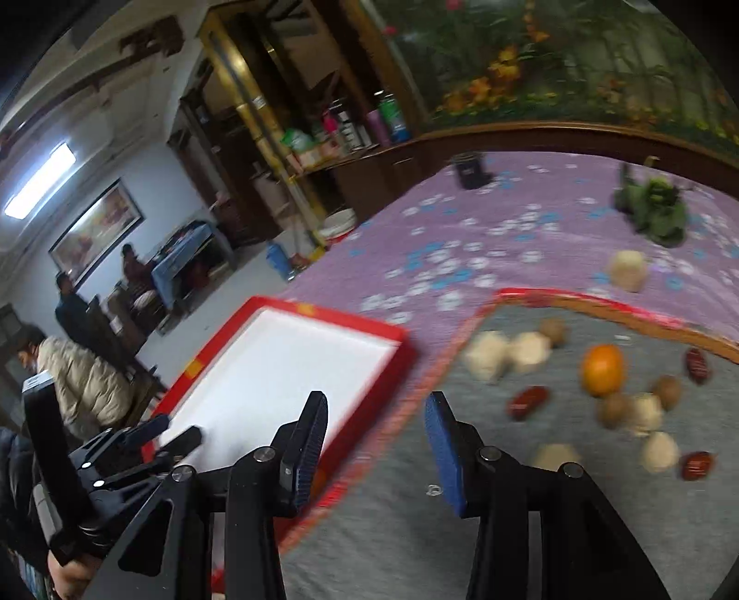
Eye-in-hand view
**Please tell me the depth of the spot at pixel <530, 239> as seen from the camera. [centimetres] Number only.**
29.2

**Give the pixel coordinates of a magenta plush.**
No magenta plush visible

**hey which is further back, the spot at pixel <332, 305> or the grey mat @ <416, 531>**
spot at pixel <332, 305>

